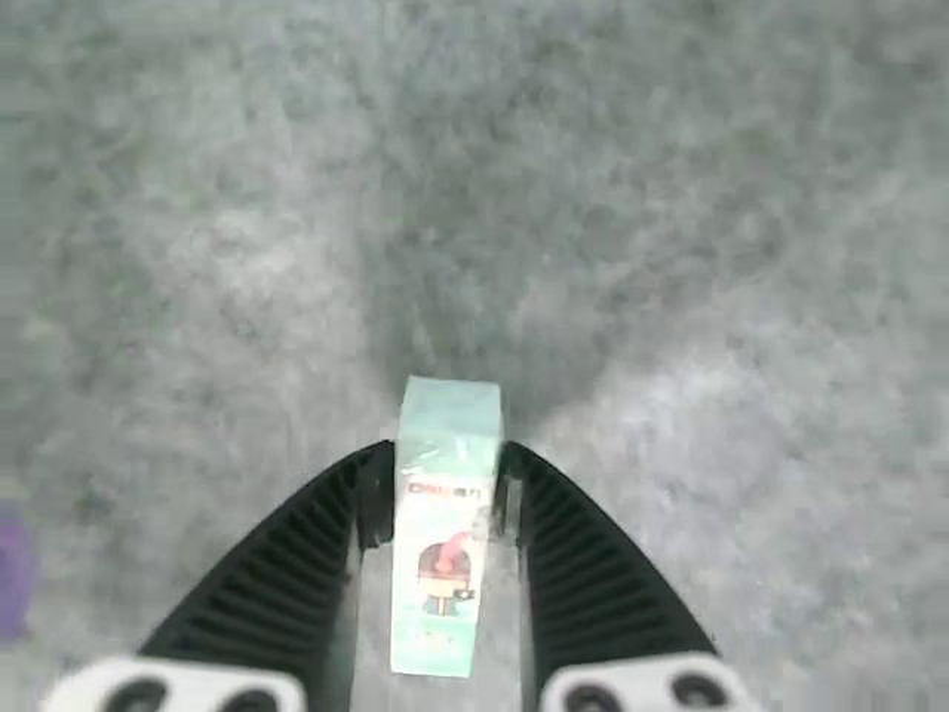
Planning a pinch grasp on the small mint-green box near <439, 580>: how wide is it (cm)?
1.7 centimeters
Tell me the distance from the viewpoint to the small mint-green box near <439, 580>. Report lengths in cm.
12.5 centimeters
